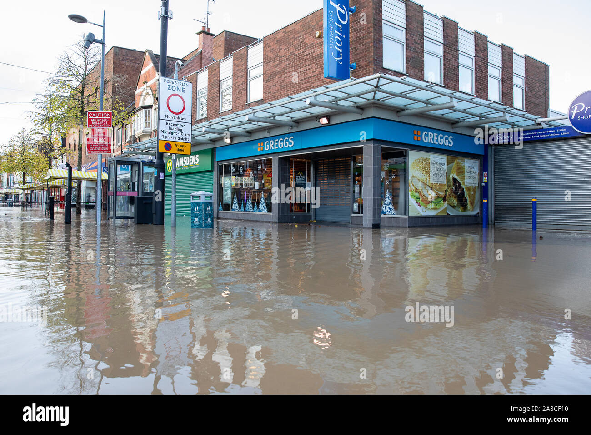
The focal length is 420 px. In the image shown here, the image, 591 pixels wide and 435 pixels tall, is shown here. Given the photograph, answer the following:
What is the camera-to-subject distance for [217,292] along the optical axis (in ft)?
16.5

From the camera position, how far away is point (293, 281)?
5.75 meters

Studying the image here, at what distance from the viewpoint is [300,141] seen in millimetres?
18891

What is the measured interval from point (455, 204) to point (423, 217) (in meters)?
2.45

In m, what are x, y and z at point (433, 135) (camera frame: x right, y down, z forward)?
(5.82, -3.45, 17.66)

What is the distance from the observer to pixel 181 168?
29094 millimetres

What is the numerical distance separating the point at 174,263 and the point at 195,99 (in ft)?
73.2

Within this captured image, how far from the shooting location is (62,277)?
5.84 meters

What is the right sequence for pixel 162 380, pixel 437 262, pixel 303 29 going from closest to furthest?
pixel 162 380 < pixel 437 262 < pixel 303 29

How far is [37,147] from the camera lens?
152 feet

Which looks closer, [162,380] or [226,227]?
[162,380]

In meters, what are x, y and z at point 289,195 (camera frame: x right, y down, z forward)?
(-0.28, -1.10, 20.91)

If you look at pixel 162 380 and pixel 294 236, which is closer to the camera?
pixel 162 380

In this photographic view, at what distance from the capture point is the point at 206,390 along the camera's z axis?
8.37 feet

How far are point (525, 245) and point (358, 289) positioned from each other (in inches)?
280

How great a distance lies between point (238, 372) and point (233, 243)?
7895 millimetres

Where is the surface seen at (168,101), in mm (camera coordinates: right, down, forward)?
(-4546, -4156, 15016)

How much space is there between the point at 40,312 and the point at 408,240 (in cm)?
927

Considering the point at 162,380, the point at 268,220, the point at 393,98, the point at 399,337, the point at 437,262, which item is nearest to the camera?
the point at 162,380

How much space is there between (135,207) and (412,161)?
1163 cm

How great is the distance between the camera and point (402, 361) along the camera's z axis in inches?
119

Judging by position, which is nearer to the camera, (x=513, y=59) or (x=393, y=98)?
(x=393, y=98)

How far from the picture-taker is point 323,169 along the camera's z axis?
832 inches
